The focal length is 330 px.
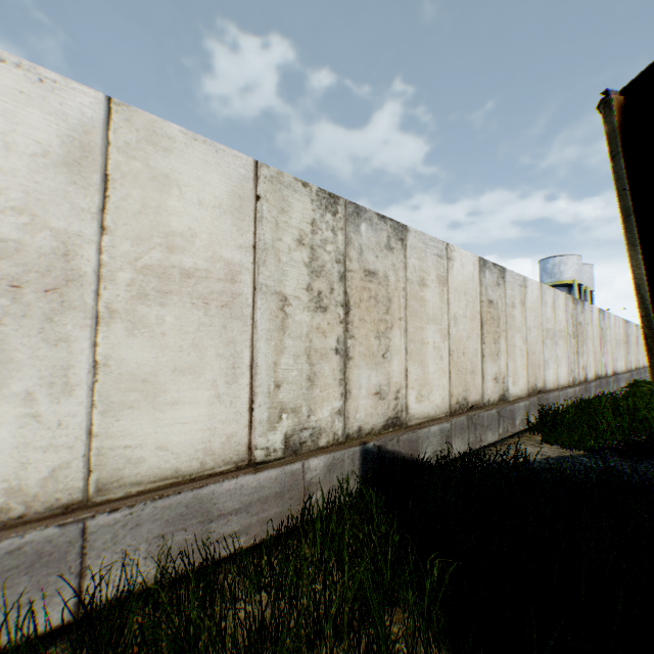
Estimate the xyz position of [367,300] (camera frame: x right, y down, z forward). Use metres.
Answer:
(0.52, -0.34, 4.22)

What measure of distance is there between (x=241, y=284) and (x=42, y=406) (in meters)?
1.68

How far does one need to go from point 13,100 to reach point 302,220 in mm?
2308

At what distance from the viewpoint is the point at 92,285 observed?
2312mm

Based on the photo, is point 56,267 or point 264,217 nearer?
point 56,267

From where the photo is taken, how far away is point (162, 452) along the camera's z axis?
2564mm

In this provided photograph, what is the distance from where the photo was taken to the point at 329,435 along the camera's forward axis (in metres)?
3.70

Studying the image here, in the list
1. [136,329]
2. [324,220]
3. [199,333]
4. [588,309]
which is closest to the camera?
[136,329]

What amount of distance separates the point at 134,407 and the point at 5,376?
751 mm

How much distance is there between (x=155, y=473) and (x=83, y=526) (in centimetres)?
50

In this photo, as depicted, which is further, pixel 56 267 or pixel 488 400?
pixel 488 400

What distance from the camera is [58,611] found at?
2.09m

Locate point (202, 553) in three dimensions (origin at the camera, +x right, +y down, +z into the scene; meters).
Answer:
(-1.02, 1.86, 2.69)

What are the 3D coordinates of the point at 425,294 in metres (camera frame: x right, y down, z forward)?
(1.55, -0.50, 5.12)

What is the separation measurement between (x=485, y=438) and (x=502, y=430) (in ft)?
2.54

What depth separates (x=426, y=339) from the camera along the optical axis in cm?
509

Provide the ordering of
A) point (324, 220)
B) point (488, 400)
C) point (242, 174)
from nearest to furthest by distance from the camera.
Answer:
point (242, 174) → point (324, 220) → point (488, 400)

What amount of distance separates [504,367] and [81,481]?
7.28 metres

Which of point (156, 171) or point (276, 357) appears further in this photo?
point (276, 357)

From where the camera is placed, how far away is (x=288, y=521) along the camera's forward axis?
127 inches

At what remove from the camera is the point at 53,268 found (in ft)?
7.14

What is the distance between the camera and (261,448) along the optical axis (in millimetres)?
3127

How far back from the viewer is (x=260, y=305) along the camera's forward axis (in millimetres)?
3188
